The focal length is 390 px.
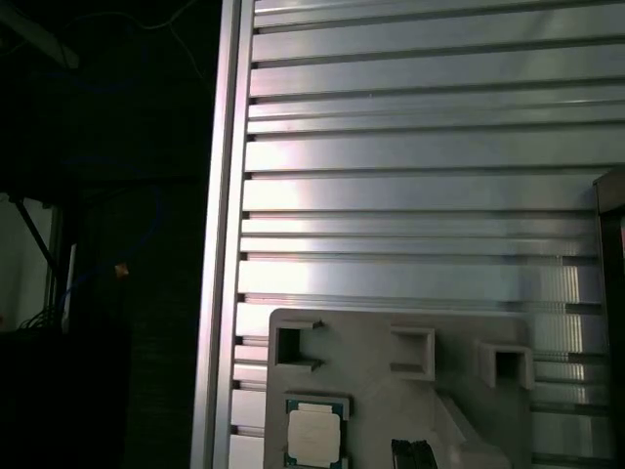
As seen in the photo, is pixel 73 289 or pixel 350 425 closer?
pixel 350 425

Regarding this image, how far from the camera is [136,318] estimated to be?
128.9 cm

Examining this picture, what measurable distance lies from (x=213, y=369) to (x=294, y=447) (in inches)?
3.79

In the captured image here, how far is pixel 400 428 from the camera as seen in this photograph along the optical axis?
33.3 cm

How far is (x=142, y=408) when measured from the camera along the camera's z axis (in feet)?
4.147

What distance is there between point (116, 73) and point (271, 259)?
1.372 m

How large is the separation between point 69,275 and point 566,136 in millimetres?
1454

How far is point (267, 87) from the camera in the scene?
35.5 cm

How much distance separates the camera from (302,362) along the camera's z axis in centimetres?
32.3

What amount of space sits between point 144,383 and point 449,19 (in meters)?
1.334

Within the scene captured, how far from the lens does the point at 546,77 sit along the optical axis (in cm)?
34.9

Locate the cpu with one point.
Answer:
[314, 434]

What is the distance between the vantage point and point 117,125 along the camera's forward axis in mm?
1357

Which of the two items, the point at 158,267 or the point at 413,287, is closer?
the point at 413,287

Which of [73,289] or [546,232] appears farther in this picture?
[73,289]

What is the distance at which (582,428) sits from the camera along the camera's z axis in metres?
0.321

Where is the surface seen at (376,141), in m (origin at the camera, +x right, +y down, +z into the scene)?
(0.056, -0.089, 0.349)

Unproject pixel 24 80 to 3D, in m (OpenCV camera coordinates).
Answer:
(-1.059, -0.582, 1.396)
